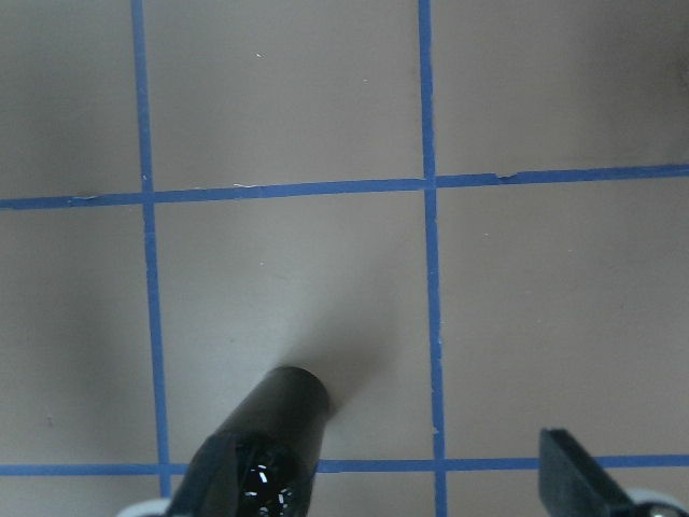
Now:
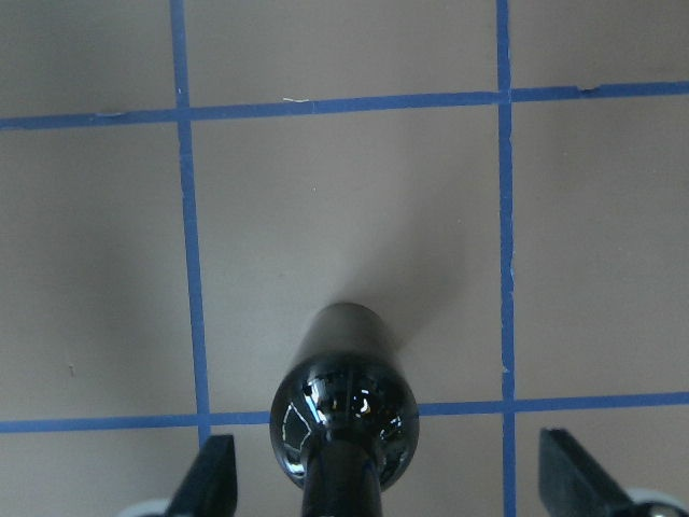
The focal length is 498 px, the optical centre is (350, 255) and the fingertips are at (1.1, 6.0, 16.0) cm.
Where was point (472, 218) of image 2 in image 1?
[402, 291]
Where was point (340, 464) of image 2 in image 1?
out of view
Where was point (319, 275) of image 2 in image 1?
[265, 341]
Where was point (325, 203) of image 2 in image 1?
[271, 276]
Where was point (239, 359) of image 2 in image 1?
[195, 415]
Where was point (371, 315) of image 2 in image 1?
[311, 377]
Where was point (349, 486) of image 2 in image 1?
out of view
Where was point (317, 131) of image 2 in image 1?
[263, 213]
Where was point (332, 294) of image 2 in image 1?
[276, 358]
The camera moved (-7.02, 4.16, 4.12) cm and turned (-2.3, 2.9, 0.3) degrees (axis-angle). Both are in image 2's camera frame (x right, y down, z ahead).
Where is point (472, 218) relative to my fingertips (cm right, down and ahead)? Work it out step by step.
Match in image 1: (402, 291)
Lens distortion: small
Without the rotation = (402, 291) rotated by (2.3, -2.9, -0.3) degrees = (377, 271)
Disparity in x = 377 - 472 = -95 px
Pixels from centre = 377 - 350 = 27 px
Depth = (focal length · move right - pixels from centre · move ahead) / disparity = (498 · (-7.02) - 27 · 4.12) / (-95) = (-3495.96 - 111.24) / (-95) = -3607.2 / (-95) = 38.0 cm
Right of the camera = (x - centre x) · depth / focal length = (472 - 350) · 38.0 / 498 = 9.3 cm
Down from the camera = (y - centre y) · depth / focal length = (218 - 255) · 38.0 / 498 = -2.8 cm
Offset = (right, down, depth) - fingertips = (9.3, -2.8, 38.0) - (1.1, 6.0, 16.0) = (8.2, -8.8, 22.0) cm
Between the fingers? no
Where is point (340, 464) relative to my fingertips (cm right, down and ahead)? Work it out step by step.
Match in image 1: out of view, so can't triangulate
Estimated depth ≈ 18.9 cm
Right of the camera = (x - centre x) · depth / focal length = (340 - 350) · 18.9 / 498 = -0.4 cm
Down from the camera = (y - centre y) · depth / focal length = (464 - 255) · 18.9 / 498 = 7.9 cm
Offset = (right, down, depth) - fingertips = (-0.4, 7.9, 18.9) - (1.1, 6.0, 16.0) = (-1.5, 1.9, 2.9) cm
Between the fingers? no
